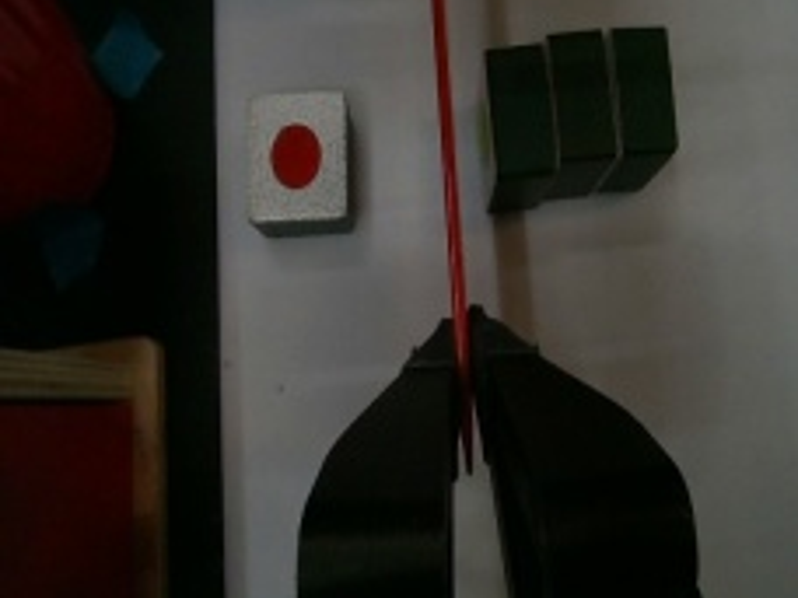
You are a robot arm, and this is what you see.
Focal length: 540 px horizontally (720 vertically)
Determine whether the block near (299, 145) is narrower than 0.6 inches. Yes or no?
No
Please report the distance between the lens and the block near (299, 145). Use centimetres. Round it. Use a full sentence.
Relative to the camera, the block near (299, 145) sits at a depth of 20 centimetres.
